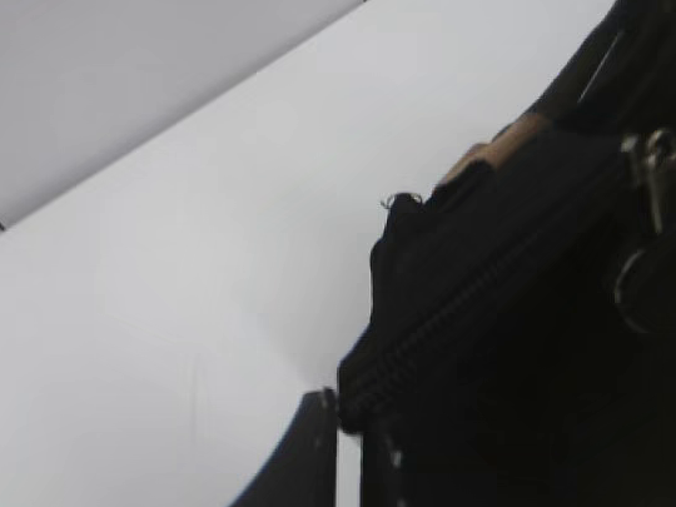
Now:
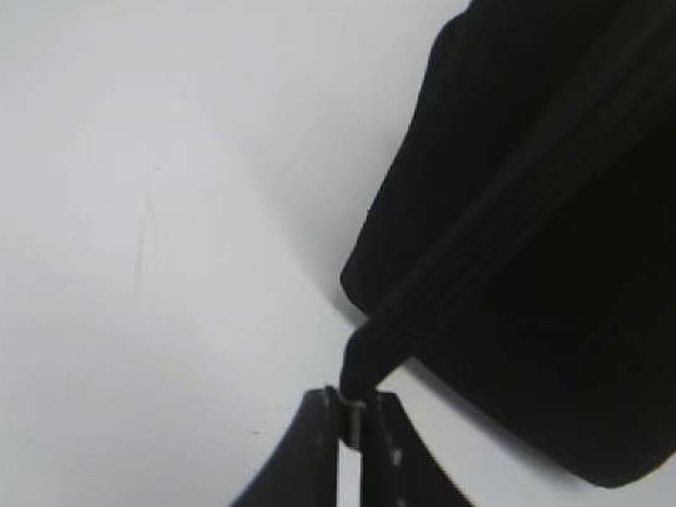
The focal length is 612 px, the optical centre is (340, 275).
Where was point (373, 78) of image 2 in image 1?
[369, 224]
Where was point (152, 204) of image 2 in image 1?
[182, 375]
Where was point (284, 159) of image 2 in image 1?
[298, 312]
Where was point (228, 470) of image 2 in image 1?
out of view
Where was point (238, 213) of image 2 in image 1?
[261, 370]
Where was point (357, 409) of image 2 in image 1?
on the gripper
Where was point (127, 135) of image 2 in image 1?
[156, 314]
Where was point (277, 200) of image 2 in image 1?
[295, 353]
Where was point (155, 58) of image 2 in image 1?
[175, 240]
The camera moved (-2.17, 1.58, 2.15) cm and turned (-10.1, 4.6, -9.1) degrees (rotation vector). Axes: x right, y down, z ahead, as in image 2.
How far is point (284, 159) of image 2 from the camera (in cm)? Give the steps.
Match in image 1: (298, 312)
Lens distortion: small
Without the rotation = (298, 312) rotated by (10.1, -4.6, 9.1) degrees = (251, 193)
Parallax in y = 193 - 159 = 34 px
Pixels from centre = 193 - 275 = -82 px
Depth = (focal length · move down - pixels from centre · move ahead) / parallax = (612 · 1.58 - (-82) · 2.15) / 34 = (966.96 - (-176.3)) / 34 = 1143.26 / 34 = 33.6 cm
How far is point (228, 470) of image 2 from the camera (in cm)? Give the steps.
Match in image 1: out of view, so can't triangulate
Estimated depth ≈ 26.5 cm
